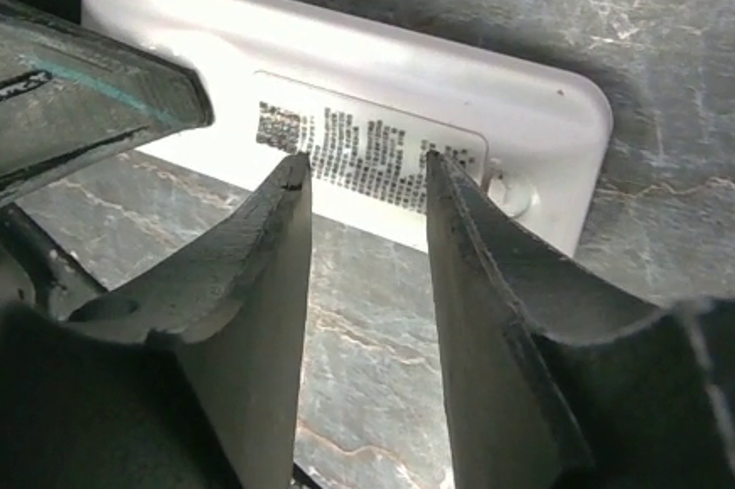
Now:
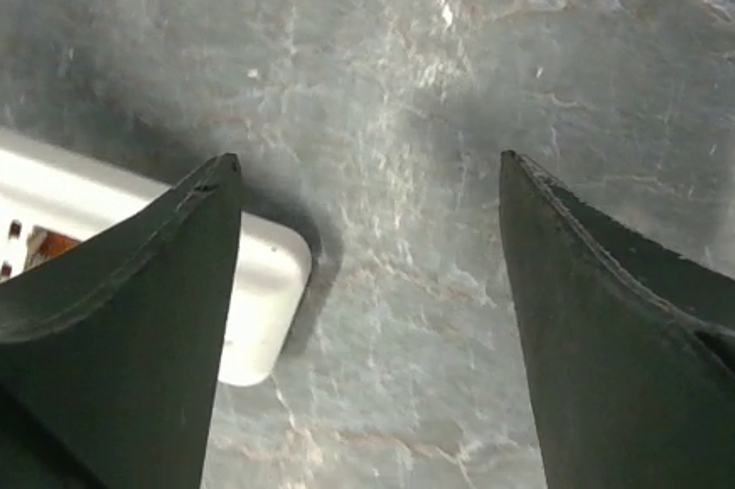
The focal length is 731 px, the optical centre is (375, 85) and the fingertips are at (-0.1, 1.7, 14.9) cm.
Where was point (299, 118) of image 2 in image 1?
out of view
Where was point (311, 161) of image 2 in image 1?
[652, 24]
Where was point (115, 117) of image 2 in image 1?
out of view
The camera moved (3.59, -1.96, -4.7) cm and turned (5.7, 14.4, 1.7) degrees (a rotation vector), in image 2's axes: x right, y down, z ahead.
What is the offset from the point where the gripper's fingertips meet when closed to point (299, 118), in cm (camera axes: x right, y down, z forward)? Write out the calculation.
Match in image 1: out of view, so can't triangulate
Depth by eye ≈ 20.8 cm
Right of the camera = (x − centre x) × depth ÷ focal length = (299 − 375) × 20.8 ÷ 731 = -2.2 cm
Down from the camera = (y − centre y) × depth ÷ focal length = (118 − 85) × 20.8 ÷ 731 = 0.9 cm
Offset = (right, down, depth) − fingertips = (-2.2, 0.9, 20.8) − (-0.1, 1.7, 14.9) = (-2.1, -0.8, 5.9) cm
Between the fingers? no
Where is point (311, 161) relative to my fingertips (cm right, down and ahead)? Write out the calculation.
Match in image 1: (652, 24)
Lens distortion: small
With the camera's turn undone = (652, 24) rotated by (-5.7, -14.4, -1.7) degrees = (455, 94)
Disparity in x = 455 − 311 = 144 px
Pixels from centre = 455 − 375 = 80 px
Depth = (focal length × move right − pixels from centre × move ahead) ÷ disparity = (731 × 3.59 − 80 × (-4.7)) ÷ 144 = (2624.29 − (-376)) ÷ 144 = 3000.29 ÷ 144 = 20.8 cm
Right of the camera = (x − centre x) × depth ÷ focal length = (311 − 375) × 20.8 ÷ 731 = -1.8 cm
Down from the camera = (y − centre y) × depth ÷ focal length = (161 − 85) × 20.8 ÷ 731 = 2.2 cm
Offset = (right, down, depth) − fingertips = (-1.8, 2.2, 20.8) − (-0.1, 1.7, 14.9) = (-1.7, 0.5, 5.9) cm
Between the fingers? no
